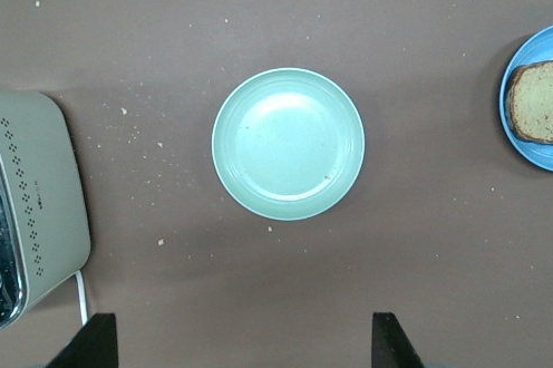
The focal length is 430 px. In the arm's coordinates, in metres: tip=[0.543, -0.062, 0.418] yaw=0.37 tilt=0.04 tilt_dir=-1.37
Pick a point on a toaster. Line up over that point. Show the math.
Toaster: pixel (0, 225)
Going straight down, the gripper lands at: (267, 165)
Error right in the image ≈ -0.253 m
Error up in the image ≈ -0.027 m
Image right, in the arm's axes = (cos(yaw), sin(yaw)) = (cos(0.37), sin(0.37)) = (0.932, 0.362)
Image up, in the arm's axes = (-sin(yaw), cos(yaw)) = (-0.362, 0.932)
Move = error right × image right + error up × image up = -0.253 × (0.932, 0.362) + (-0.027) × (-0.362, 0.932) = (-0.226, -0.117) m
Goal = tip + move = (0.543, -0.062) + (-0.226, -0.117) = (0.317, -0.179) m
Length of the move = √((-0.226)² + (-0.117)²) = 0.254 m
Lined up before the move (within 0.02 m)? 0.254 ≥ 0.02, so no
